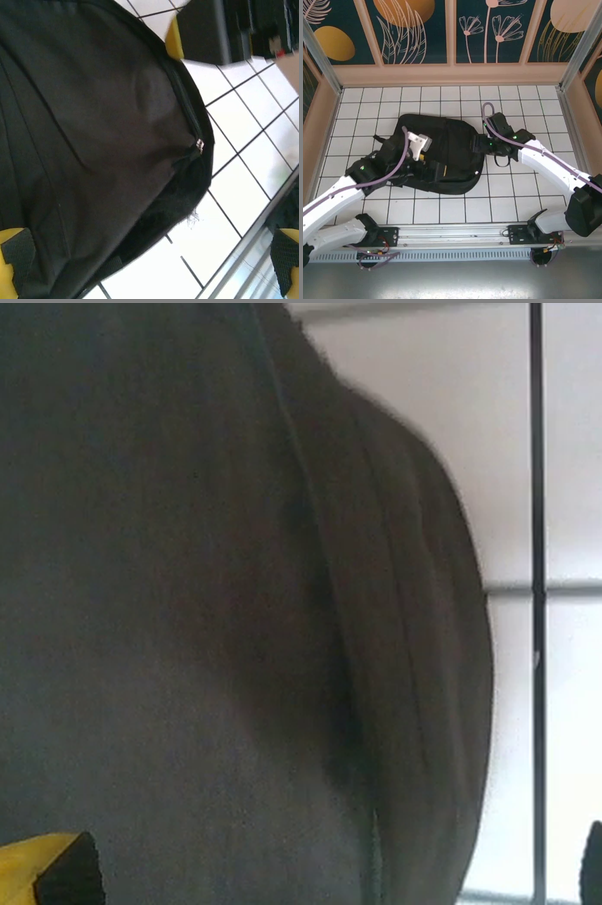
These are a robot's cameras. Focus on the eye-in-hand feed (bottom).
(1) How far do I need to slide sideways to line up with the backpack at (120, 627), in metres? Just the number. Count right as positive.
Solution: -0.056
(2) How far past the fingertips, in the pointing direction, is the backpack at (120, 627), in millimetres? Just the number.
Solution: 91
